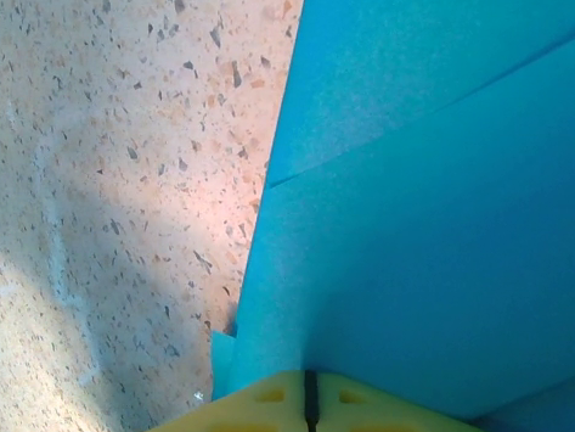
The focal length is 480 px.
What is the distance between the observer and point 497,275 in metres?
0.062

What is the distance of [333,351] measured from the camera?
0.086m

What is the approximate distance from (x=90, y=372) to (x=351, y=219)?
0.145 m

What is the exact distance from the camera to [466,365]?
6.8 cm

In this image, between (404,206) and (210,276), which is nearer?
(404,206)

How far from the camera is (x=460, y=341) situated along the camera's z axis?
0.068 meters

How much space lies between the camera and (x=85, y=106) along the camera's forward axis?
13.2 centimetres

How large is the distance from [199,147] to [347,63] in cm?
4.2

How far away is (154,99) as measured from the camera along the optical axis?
109 mm

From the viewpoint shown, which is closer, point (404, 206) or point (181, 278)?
point (404, 206)

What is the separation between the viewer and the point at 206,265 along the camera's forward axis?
0.363 feet

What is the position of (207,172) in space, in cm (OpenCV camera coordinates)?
(-1.7, -0.9, 10.2)

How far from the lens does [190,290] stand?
11.8cm

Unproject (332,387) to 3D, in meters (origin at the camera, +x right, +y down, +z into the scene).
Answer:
(0.008, 0.029, 0.080)

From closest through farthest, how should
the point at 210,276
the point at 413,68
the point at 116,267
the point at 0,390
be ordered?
the point at 413,68, the point at 210,276, the point at 116,267, the point at 0,390

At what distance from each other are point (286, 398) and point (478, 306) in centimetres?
3.4

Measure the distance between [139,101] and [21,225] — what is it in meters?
0.112

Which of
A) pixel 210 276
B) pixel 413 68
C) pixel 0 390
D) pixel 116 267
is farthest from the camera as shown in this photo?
pixel 0 390

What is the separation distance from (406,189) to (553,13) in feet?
0.092

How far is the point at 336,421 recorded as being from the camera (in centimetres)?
6.8

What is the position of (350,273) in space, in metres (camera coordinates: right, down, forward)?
(0.011, 0.010, 0.079)

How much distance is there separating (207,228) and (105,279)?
0.061 meters

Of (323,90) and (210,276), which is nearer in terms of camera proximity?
(323,90)
